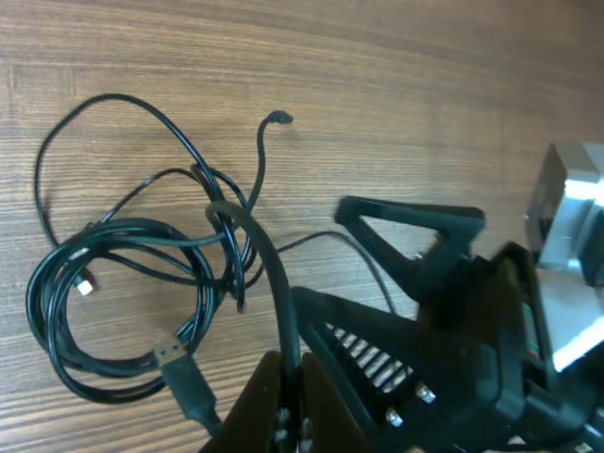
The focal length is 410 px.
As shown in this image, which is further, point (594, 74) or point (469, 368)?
point (594, 74)

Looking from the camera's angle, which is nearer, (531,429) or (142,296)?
(531,429)

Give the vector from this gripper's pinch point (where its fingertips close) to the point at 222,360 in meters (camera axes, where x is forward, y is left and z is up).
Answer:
(0.229, 0.061, -0.073)

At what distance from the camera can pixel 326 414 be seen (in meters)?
0.06

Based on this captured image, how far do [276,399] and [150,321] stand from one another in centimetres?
26.1

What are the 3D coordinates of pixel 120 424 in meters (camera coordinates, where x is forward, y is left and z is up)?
(0.289, 0.131, -0.143)

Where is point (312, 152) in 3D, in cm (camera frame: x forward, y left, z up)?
(37.0, -0.9, 6.7)

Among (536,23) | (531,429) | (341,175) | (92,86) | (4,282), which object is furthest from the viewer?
(536,23)

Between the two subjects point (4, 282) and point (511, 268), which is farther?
point (4, 282)

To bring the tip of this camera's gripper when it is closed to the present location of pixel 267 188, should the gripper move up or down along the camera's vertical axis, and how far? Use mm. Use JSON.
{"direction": "up", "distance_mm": 67}

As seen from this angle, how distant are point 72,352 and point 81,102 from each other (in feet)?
0.57

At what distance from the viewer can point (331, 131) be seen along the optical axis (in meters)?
0.38

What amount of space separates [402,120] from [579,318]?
296mm

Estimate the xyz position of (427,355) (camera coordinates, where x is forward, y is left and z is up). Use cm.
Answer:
(14.6, -4.4, -4.6)

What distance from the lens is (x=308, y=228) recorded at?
364 mm

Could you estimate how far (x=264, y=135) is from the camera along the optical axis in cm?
35.1

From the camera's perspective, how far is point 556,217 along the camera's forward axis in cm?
14.7

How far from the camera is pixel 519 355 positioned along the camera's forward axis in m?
0.15

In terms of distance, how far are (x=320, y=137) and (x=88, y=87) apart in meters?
0.19

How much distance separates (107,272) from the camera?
29.1cm

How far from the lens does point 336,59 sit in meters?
0.39

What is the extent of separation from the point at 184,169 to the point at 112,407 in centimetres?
18.2

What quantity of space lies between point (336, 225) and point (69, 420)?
0.26 meters

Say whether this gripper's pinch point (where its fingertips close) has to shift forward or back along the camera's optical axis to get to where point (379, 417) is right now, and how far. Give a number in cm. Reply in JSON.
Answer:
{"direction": "forward", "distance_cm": 6.6}

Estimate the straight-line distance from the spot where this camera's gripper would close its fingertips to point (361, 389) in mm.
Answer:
79

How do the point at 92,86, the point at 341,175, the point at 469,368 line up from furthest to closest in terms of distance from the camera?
1. the point at 341,175
2. the point at 92,86
3. the point at 469,368

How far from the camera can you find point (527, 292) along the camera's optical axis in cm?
17.5
